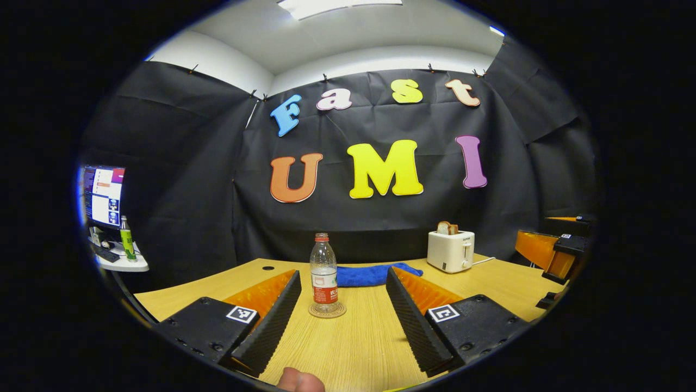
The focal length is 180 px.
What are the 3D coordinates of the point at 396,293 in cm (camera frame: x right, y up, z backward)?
(3.7, -7.9, -10.9)

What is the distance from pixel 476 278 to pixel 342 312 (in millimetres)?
404

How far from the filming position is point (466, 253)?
0.437 meters

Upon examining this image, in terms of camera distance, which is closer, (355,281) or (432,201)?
(355,281)

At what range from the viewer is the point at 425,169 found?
0.691 m

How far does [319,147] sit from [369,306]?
0.779m

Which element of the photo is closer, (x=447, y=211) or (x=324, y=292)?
(x=324, y=292)

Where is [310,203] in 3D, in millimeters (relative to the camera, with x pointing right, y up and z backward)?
(-162, -19, -757)

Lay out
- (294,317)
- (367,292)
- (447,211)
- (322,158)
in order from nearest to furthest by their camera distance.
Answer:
(294,317) < (367,292) < (447,211) < (322,158)

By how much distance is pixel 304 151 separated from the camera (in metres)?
0.835

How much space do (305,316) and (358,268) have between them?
32.0cm

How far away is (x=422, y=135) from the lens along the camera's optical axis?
714 millimetres

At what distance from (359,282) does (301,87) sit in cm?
140.9

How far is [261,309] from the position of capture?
7.4 cm

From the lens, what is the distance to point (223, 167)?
80.6 centimetres

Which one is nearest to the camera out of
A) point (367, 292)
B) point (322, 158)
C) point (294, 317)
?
point (294, 317)

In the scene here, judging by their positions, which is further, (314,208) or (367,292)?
(314,208)

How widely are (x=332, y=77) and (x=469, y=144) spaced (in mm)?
1076

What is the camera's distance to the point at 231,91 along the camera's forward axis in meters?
0.854

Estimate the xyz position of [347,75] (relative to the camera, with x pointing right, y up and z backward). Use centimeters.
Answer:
(0.3, 99.5, -92.6)

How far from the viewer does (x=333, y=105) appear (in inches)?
34.31

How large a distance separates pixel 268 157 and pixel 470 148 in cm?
106.1

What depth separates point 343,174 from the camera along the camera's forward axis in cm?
75.6
